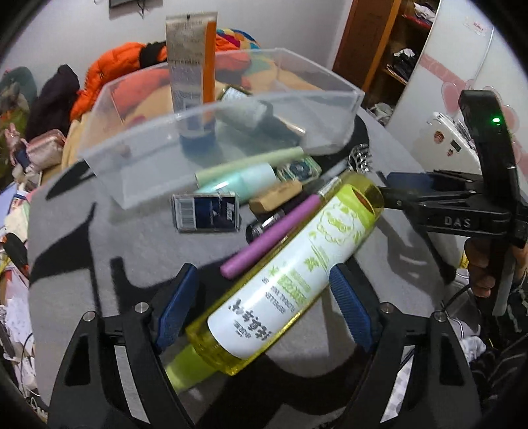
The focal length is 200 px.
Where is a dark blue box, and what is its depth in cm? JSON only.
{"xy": [206, 211], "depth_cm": 14.4}
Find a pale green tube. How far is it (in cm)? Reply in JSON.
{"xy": [246, 162], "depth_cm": 17.1}
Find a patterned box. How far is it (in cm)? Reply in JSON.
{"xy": [299, 170], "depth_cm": 17.9}
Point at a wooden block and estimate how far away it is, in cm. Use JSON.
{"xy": [274, 198], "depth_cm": 15.0}
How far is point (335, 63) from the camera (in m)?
1.85
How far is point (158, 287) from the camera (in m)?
0.12
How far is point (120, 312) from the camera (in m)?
0.11
